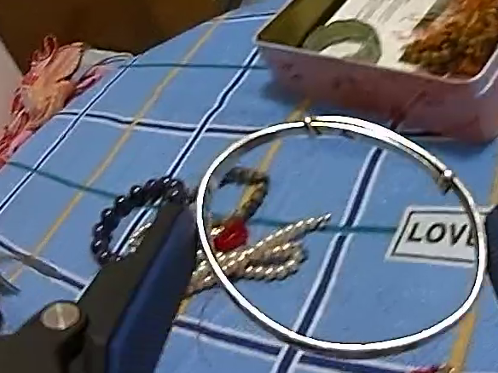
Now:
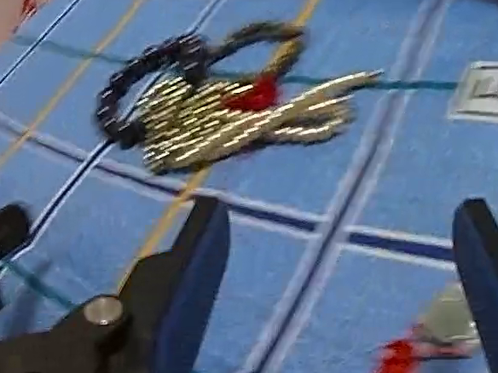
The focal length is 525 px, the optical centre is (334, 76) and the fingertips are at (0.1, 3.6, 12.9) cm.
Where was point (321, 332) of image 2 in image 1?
out of view
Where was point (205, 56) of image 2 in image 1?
[184, 197]
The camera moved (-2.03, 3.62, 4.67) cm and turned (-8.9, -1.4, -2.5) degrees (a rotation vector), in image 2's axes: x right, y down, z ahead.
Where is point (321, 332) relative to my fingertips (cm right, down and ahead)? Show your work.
Match in image 1: out of view, so can't triangulate
Depth ≈ 16.8 cm
Right of the camera ≈ -0.4 cm
Down from the camera ≈ 9.0 cm
Offset = (right, down, depth) - fingertips = (-0.4, 9.0, 16.8) - (0.1, 3.6, 12.9) = (-0.5, 5.4, 3.9) cm
Between the fingers? no
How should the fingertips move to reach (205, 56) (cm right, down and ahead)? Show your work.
Match in image 1: (184, 197)
Lens distortion: too large to triangulate
Depth ≈ 30.2 cm
Right of the camera = (x - centre x) × depth / focal length = (205 - 334) × 30.2 / 525 = -7.4 cm
Down from the camera = (y - centre y) × depth / focal length = (56 - 76) × 30.2 / 525 = -1.2 cm
Offset = (right, down, depth) - fingertips = (-7.4, -1.2, 30.2) - (0.1, 3.6, 12.9) = (-7.5, -4.8, 17.3) cm
Between the fingers? no
